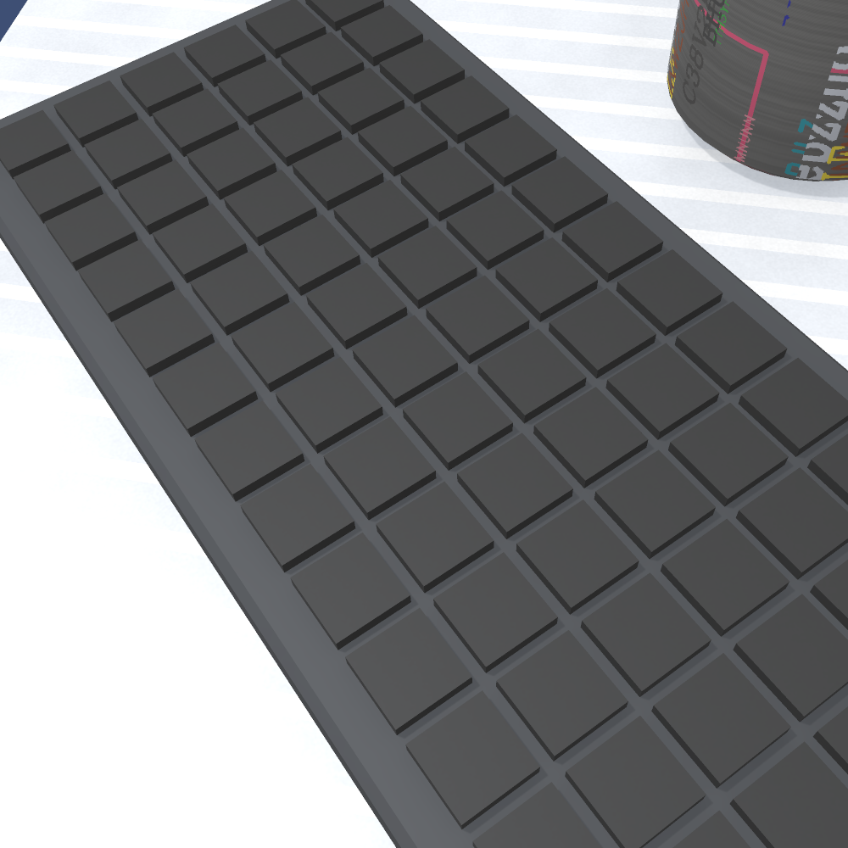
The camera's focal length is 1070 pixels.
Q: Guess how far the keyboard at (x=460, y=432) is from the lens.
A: 21.3 cm, roughly.
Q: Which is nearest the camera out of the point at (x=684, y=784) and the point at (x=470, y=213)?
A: I'd say the point at (x=684, y=784).
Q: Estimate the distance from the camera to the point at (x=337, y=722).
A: 18.5 cm or so.
